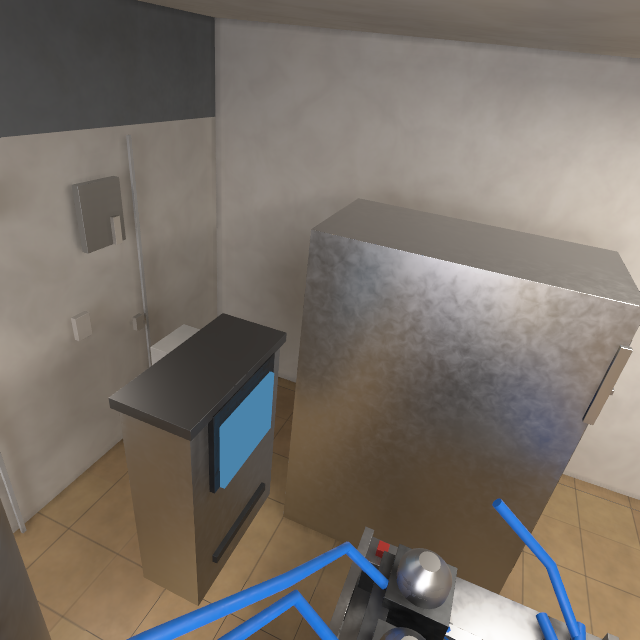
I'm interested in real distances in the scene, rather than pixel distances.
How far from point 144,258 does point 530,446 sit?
310.6cm

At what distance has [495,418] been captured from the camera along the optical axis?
8.149 feet

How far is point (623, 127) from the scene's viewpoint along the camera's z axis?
9.883ft

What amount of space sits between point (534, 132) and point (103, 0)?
2930 mm

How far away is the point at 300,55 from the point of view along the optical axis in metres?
3.587

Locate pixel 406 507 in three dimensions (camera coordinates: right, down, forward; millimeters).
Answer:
(575, 1247, 3024)

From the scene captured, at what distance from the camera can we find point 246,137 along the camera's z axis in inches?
159.56

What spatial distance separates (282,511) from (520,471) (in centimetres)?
189.6

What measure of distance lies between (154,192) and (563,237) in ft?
10.446

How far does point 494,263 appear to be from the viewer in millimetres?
2255

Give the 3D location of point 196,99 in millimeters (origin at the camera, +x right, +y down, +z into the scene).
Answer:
(-1027, -1834, 3781)

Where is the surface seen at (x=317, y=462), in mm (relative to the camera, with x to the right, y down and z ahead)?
(-17, 992, 3164)

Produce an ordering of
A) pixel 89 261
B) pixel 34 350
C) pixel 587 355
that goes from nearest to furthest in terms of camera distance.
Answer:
pixel 587 355 < pixel 34 350 < pixel 89 261

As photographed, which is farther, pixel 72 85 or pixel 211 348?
pixel 72 85

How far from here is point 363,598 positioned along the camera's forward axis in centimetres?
220.2

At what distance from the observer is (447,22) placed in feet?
7.096

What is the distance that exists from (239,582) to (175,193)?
303.9 centimetres

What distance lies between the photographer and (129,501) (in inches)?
139.87

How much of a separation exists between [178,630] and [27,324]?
2.464m

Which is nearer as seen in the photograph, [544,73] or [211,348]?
[211,348]

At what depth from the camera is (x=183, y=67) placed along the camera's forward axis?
353.9 centimetres

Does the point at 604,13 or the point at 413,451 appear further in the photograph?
the point at 413,451

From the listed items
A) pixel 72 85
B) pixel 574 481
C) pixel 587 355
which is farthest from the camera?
pixel 574 481
